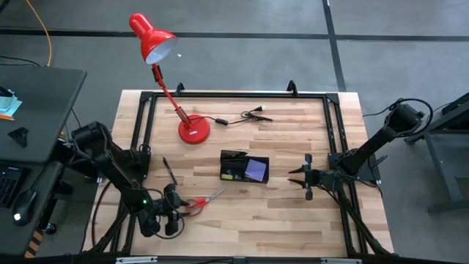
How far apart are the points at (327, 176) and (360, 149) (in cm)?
14.5
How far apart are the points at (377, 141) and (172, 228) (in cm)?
75.6
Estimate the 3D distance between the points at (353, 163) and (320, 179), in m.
0.131
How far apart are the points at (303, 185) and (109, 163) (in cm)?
68.6
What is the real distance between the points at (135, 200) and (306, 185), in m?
0.631
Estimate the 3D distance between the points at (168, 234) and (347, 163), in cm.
69.7
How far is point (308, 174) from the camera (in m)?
0.862
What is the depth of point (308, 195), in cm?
89.5
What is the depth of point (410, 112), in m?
0.723
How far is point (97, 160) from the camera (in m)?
0.659
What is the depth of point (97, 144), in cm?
71.0
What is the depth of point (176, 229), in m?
0.829
